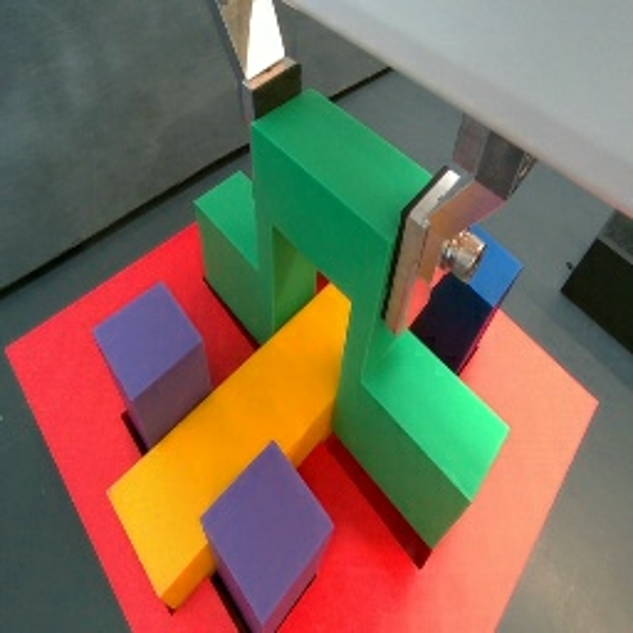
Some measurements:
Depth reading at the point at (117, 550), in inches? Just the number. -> 6.3
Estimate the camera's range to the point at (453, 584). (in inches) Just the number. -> 6.6
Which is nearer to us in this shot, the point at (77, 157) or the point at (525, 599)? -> point at (525, 599)
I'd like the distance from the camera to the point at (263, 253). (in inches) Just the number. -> 6.6
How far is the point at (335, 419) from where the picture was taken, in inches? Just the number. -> 7.3
